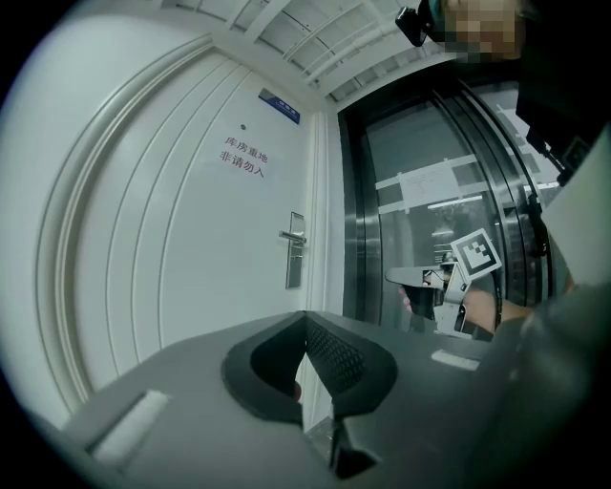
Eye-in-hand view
The z-distance from the camera to the surface at (369, 219) is 87.7 cm.
Measured from the camera, the surface at (234, 247) is 45.6 cm away.
From the camera's viewpoint, the farther of the surface at (371, 194) and the surface at (194, 233) is the surface at (371, 194).
The distance from the camera to the surface at (340, 208) is 85.9 cm.
From the viewpoint of this photo, the surface at (215, 309) is 38.3 cm away.
